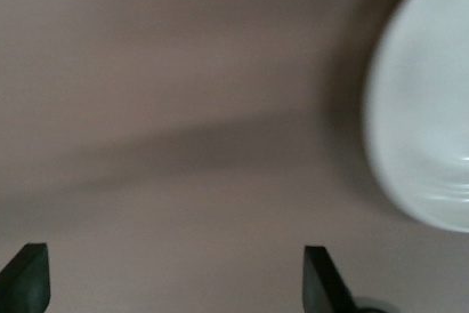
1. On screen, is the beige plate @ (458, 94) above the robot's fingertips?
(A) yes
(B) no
(A) yes
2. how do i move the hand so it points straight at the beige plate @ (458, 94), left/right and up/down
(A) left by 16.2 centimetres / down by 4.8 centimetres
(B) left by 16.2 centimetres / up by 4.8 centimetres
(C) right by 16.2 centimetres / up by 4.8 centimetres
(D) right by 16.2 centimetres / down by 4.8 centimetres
(C) right by 16.2 centimetres / up by 4.8 centimetres
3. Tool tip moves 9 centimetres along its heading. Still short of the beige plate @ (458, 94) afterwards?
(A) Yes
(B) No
(A) Yes
